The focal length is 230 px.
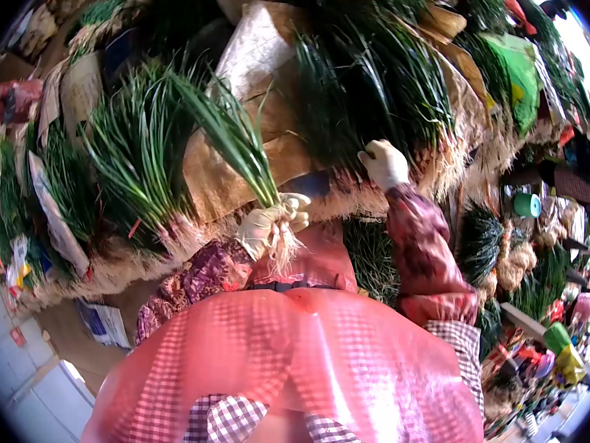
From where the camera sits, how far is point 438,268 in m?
0.293

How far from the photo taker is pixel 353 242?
3.731 ft

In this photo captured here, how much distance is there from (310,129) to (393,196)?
0.836 feet

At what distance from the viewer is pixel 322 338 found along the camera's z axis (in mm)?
179

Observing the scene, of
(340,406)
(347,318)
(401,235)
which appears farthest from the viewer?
(401,235)

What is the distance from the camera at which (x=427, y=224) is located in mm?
324

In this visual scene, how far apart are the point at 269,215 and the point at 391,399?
298 mm

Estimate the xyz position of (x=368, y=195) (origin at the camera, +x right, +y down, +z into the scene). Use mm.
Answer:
(178, -62, 527)

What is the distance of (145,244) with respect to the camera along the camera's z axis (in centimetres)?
58.9

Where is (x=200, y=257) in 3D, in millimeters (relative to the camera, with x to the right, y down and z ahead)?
(-153, 58, 344)

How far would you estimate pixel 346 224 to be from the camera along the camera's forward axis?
1.115 metres

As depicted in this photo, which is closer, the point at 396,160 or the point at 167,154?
the point at 396,160

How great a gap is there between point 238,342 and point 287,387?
0.069 meters

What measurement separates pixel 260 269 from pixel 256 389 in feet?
0.973

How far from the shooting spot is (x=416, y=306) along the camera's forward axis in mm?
279

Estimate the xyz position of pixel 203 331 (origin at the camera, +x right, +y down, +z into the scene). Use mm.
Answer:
(-97, 117, 207)

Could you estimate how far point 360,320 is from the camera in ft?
0.728

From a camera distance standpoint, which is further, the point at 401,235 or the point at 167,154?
the point at 167,154

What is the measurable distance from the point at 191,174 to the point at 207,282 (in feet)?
0.873

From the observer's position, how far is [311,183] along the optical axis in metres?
0.552

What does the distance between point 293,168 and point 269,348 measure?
39.3 centimetres

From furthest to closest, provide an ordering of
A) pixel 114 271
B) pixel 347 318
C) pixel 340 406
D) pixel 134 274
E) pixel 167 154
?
pixel 134 274 → pixel 114 271 → pixel 167 154 → pixel 347 318 → pixel 340 406
